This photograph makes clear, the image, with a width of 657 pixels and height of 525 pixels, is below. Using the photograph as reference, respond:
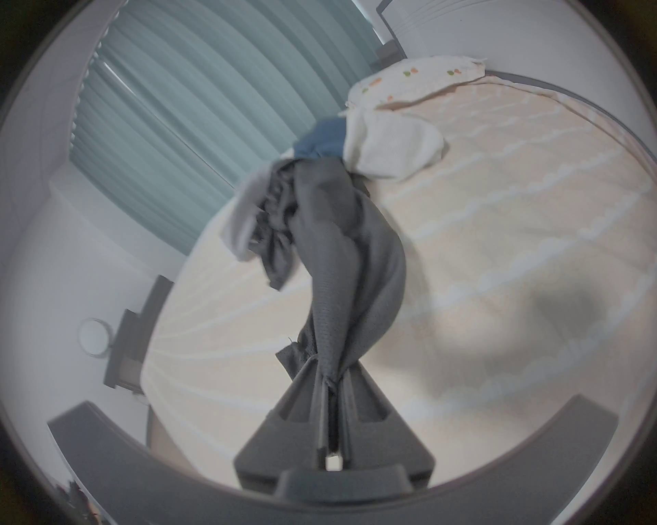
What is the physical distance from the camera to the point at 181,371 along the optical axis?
0.332 meters

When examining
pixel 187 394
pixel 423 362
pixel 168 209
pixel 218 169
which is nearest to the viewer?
pixel 423 362

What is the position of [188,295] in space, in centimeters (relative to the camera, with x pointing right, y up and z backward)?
(-56.3, -13.4, -59.5)

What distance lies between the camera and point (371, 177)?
0.254 metres

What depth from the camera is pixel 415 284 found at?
143 mm

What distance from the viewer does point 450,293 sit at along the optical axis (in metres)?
0.121

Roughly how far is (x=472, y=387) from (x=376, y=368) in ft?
0.236

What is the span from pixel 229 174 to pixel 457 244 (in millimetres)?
1831

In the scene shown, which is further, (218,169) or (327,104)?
(218,169)

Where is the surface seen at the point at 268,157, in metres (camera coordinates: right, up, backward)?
(-0.510, 0.892, -1.332)

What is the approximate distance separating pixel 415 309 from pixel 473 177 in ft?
0.549

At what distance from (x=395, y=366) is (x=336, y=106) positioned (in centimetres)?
153.2

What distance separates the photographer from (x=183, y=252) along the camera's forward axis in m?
2.237

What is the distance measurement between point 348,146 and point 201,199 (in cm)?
202.6

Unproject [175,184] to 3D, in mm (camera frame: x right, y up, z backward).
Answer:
(-1598, 824, -1405)

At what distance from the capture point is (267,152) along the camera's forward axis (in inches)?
51.04

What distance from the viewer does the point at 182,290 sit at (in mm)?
734

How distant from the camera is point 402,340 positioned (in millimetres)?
126

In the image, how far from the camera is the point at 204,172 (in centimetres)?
136.6

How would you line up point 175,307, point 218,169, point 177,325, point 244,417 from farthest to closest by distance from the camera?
point 218,169 > point 175,307 > point 177,325 > point 244,417

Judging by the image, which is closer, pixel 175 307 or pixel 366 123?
pixel 366 123

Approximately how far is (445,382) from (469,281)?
0.077m
